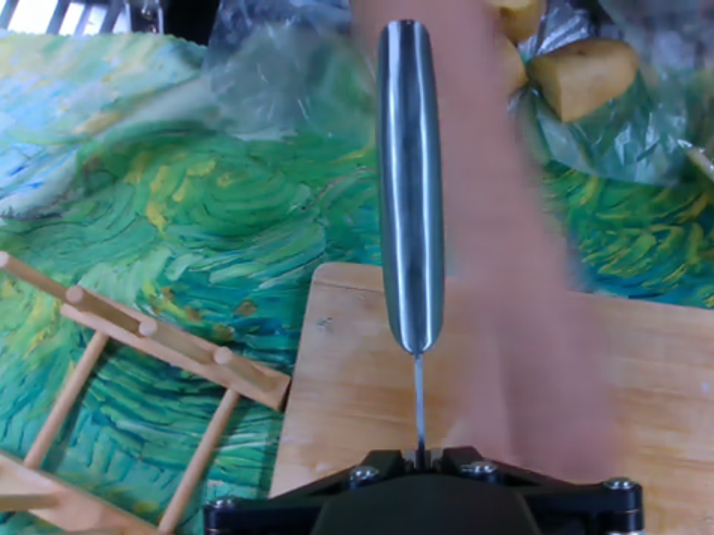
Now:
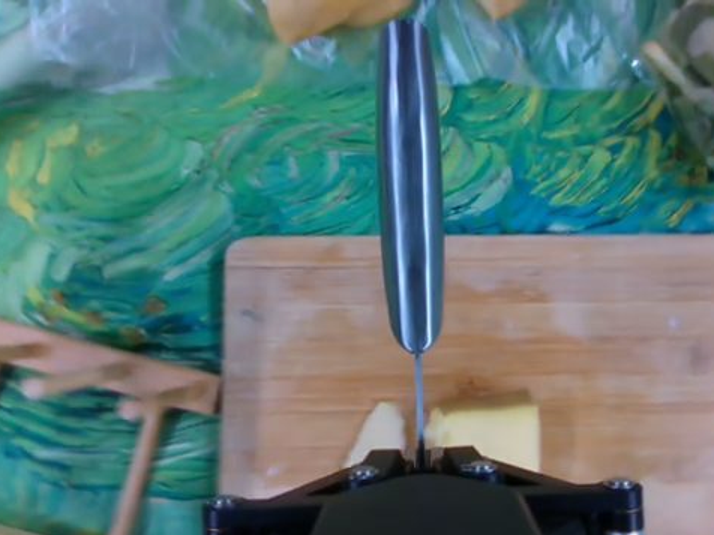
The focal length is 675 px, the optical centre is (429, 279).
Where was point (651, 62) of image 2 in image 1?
[696, 165]
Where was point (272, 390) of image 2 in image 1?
[333, 395]
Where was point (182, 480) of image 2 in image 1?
[240, 466]
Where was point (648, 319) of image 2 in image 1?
[682, 382]
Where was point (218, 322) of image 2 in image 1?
[296, 331]
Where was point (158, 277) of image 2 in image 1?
[254, 285]
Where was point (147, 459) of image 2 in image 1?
[212, 444]
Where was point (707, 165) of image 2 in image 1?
out of view
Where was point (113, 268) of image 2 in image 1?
[218, 274]
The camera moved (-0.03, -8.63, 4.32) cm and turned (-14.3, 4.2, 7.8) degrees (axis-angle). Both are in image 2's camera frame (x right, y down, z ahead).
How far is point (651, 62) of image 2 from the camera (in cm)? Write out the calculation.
In image 1: (696, 165)
Lens distortion: small
With the camera's turn undone = (696, 165) rotated by (14.3, -4.2, -7.8) degrees = (629, -49)
Shift in y = -49 - 62 = -111 px
Pixels from centre = -49 - 279 = -328 px
Depth = (focal length * move down - pixels from centre * move ahead) / shift = (675 * (-8.63) - (-328) * 4.32) / (-111) = (-5825.25 - (-1416.96)) / (-111) = -4408.29 / (-111) = 39.7 cm
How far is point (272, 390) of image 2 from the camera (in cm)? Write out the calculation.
In image 1: (333, 395)
Lens distortion: small
With the camera's turn undone = (333, 395) rotated by (14.3, -4.2, -7.8) degrees = (289, 241)
Shift in y = 241 - 390 = -149 px
Pixels from centre = 241 - 279 = -38 px
Depth = (focal length * move down - pixels from centre * move ahead) / shift = (675 * (-8.63) - (-38) * 4.32) / (-149) = (-5825.25 - (-164.16)) / (-149) = -5661.09 / (-149) = 38.0 cm
